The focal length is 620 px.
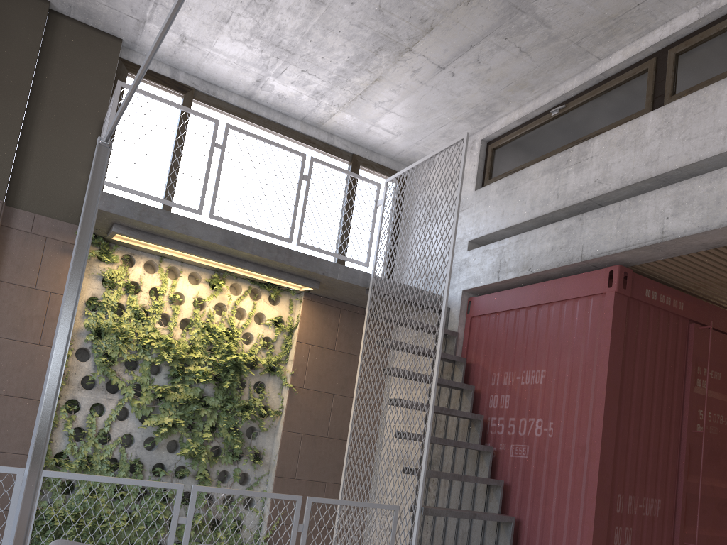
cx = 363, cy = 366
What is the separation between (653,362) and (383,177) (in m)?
4.16

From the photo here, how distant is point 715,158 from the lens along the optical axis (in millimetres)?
4448

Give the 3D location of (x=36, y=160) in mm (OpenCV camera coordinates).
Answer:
(-3051, -1926, 5811)

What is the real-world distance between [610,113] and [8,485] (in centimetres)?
627

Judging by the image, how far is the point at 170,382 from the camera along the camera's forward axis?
252 inches

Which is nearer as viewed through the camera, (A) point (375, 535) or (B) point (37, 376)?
(B) point (37, 376)

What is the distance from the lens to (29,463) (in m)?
2.82

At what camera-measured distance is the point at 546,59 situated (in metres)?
5.65

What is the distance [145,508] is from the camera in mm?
6234

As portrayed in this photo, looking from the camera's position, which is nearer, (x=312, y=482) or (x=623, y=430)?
(x=623, y=430)

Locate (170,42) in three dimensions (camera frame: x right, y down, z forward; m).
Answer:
(-1.92, -3.22, 6.19)

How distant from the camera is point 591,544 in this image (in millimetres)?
4793

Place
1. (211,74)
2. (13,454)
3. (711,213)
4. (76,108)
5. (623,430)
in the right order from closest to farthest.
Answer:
(711,213) < (623,430) < (13,454) < (76,108) < (211,74)

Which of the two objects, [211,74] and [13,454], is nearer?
[13,454]

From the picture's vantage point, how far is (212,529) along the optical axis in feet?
21.6

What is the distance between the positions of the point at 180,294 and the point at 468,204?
328 centimetres

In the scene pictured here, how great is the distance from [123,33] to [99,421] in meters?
3.84

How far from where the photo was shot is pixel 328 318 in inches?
283

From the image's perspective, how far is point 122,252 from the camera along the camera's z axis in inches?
247

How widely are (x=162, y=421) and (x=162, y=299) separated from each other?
4.16ft

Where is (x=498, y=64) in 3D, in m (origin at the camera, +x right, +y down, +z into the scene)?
(1.26, -2.82, 5.81)

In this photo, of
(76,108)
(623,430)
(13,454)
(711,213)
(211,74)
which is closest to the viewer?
(711,213)

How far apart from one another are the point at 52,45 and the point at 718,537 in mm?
7665
